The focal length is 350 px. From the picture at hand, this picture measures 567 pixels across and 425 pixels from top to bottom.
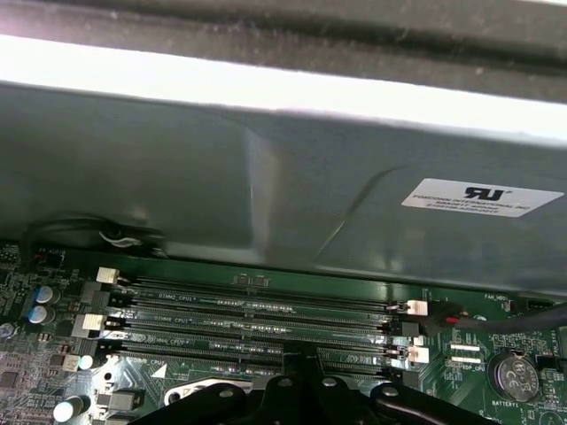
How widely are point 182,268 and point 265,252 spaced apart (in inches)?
2.01

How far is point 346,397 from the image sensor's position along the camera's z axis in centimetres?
9.3

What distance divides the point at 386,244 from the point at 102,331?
129 mm

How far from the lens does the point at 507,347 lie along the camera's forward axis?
0.174 m

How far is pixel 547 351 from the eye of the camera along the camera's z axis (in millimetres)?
176

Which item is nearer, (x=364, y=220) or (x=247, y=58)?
(x=247, y=58)

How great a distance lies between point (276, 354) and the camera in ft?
0.543

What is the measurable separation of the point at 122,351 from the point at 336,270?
106mm

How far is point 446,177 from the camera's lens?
71 mm

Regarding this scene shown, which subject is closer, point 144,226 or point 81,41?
point 81,41

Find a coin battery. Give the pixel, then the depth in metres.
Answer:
(517, 377), 0.165 metres

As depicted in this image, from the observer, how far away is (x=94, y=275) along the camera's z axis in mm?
172

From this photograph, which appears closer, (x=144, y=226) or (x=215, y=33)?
(x=215, y=33)

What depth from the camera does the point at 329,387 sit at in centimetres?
10.1

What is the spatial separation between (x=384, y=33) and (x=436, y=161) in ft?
0.112

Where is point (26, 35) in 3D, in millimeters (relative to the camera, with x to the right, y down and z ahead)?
(-27, -19, 36)

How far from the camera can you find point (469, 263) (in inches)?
5.31

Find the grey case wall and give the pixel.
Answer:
(176, 160)

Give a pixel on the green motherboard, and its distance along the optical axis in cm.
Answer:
(52, 266), 17.1 cm

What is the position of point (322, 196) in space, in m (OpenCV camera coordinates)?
(0.009, -0.005, 0.086)
